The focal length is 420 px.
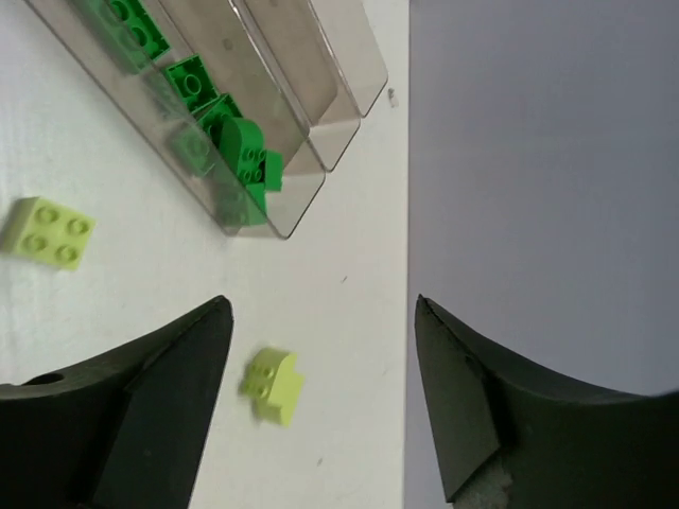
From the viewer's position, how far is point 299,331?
425 millimetres

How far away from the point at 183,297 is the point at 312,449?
9.54 inches

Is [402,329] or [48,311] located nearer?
[48,311]

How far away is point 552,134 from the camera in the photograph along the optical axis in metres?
0.508

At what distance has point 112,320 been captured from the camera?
26.7 centimetres

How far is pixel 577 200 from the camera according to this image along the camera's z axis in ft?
1.631

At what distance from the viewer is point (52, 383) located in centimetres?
7.2

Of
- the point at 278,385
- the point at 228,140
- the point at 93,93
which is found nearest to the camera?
the point at 93,93

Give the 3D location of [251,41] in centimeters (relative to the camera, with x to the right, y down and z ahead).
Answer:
(-7.5, -18.8, 35.4)

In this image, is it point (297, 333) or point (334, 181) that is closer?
point (297, 333)

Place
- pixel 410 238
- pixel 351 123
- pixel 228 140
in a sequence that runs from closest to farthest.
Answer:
pixel 228 140 < pixel 351 123 < pixel 410 238

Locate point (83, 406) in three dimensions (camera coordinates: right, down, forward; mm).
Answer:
(-40, 23, 64)

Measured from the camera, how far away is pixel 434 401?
12.2cm

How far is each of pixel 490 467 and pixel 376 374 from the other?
1.630ft

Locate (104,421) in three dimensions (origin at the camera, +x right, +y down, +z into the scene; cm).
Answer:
(-4.0, 2.7, 7.0)

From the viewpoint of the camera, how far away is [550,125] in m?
0.509

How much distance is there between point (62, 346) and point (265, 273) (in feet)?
0.568

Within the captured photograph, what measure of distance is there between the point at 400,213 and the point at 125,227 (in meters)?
0.404

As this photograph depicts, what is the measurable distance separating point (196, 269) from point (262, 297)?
0.251ft

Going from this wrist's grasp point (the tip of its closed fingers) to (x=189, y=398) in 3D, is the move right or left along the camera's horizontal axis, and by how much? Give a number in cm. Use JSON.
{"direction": "left", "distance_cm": 3.4}

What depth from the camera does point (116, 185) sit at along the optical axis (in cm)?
26.6

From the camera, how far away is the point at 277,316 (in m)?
0.397

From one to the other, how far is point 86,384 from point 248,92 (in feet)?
1.080

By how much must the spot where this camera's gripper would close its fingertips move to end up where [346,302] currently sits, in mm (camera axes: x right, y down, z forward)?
(14, 33, 345)

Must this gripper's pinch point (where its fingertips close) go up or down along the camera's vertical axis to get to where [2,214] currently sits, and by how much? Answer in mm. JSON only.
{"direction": "up", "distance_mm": 41}

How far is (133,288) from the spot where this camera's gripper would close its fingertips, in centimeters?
18.4

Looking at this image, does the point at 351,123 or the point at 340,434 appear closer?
the point at 351,123
